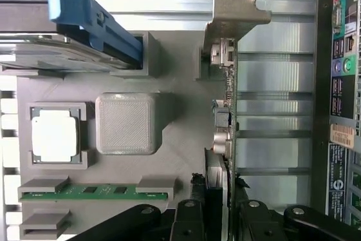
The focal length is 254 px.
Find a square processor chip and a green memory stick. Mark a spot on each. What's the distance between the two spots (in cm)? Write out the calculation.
Square processor chip: pixel (55, 136), depth ~ 23.8 cm
Green memory stick: pixel (97, 191), depth ~ 24.3 cm
Offset across the image ~ 6.5 cm
Depth offset = 24.3 - 23.8 = 0.5 cm
Total distance = sqrt(offset across the image**2 + depth offset**2) = sqrt(6.5**2 + 0.5**2) = 6.5 cm
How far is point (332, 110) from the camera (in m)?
0.242
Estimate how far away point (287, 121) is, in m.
0.264
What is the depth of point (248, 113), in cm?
26.4
